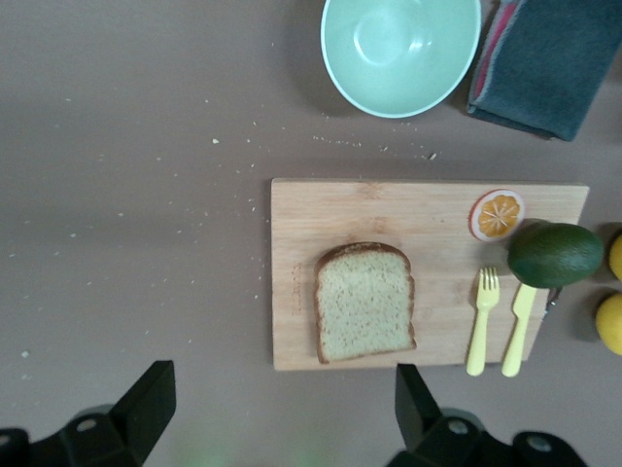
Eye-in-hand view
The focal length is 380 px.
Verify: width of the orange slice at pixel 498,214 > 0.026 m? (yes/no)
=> Yes
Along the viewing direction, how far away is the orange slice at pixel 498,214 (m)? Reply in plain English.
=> The camera is 0.387 m from the orange slice at pixel 498,214.
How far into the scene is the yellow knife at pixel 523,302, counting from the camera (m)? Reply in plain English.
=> That's 0.441 m.
